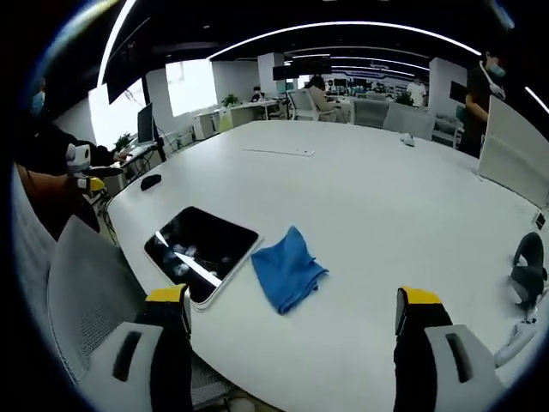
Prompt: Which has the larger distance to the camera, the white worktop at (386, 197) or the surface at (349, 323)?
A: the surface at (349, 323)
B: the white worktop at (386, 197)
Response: B

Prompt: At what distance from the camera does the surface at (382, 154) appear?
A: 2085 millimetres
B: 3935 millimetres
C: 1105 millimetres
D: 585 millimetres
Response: D

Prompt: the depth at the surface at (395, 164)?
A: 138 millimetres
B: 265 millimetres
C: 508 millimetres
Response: C

